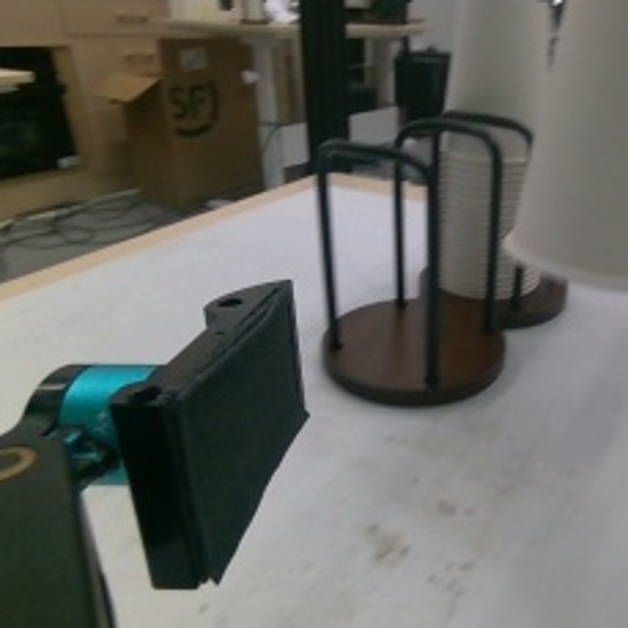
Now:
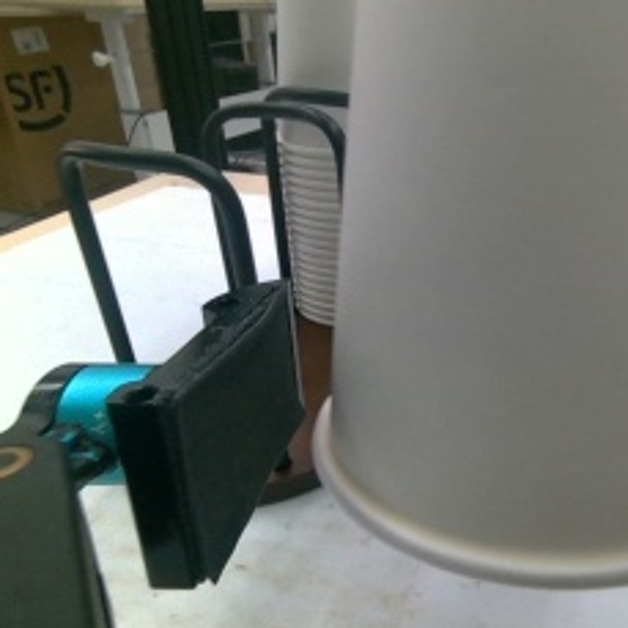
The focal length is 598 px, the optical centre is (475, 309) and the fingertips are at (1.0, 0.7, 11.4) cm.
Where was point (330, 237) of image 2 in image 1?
[475, 225]
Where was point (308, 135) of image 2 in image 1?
[468, 146]
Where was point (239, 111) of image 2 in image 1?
[423, 127]
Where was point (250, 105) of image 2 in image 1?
[433, 122]
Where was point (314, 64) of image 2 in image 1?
[479, 92]
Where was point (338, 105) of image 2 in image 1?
[497, 124]
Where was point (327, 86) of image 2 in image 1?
[487, 110]
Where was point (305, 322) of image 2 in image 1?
[453, 298]
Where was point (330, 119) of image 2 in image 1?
[490, 134]
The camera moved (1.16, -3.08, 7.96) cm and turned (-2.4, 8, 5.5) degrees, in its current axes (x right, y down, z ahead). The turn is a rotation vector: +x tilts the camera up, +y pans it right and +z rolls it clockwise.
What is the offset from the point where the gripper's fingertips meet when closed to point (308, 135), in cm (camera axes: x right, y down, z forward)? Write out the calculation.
In image 1: (468, 146)
Lens distortion: small
Without the rotation = (468, 146) rotated by (2.4, -8, -5.5) degrees = (366, 122)
Parallax in x = 366 - 308 = 58 px
Pixels from centre = 366 - 475 = -109 px
Depth = (focal length * move right - pixels from centre * move ahead) / parallax = (598 * 1.16 - (-109) * 7.96) / 58 = (693.68 - (-867.64)) / 58 = 1561.32 / 58 = 26.9 cm
Right of the camera = (x - centre x) * depth / focal length = (308 - 475) * 26.9 / 598 = -7.5 cm
Down from the camera = (y - centre y) * depth / focal length = (135 - 309) * 26.9 / 598 = -7.8 cm
From the fingertips = (right, down, depth) - fingertips = (-7.5, -7.8, 26.9) - (1.0, 0.7, 11.4) = (-8.5, -8.5, 15.5) cm
Would the fingertips close on that exact spot? no
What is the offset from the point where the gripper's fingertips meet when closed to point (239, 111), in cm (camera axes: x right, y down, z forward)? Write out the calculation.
In image 1: (423, 127)
Lens distortion: small
Without the rotation = (423, 127) rotated by (2.4, -8, -5.5) degrees = (317, 105)
Parallax in x = 317 - 239 = 78 px
Pixels from centre = 317 - 475 = -158 px
Depth = (focal length * move right - pixels from centre * move ahead) / parallax = (598 * 1.16 - (-158) * 7.96) / 78 = (693.68 - (-1257.68)) / 78 = 1951.36 / 78 = 25.0 cm
Right of the camera = (x - centre x) * depth / focal length = (239 - 475) * 25.0 / 598 = -9.9 cm
Down from the camera = (y - centre y) * depth / focal length = (111 - 309) * 25.0 / 598 = -8.3 cm
From the fingertips = (right, down, depth) - fingertips = (-9.9, -8.3, 25.0) - (1.0, 0.7, 11.4) = (-10.9, -9.0, 13.6) cm
Would the fingertips close on that exact spot? no
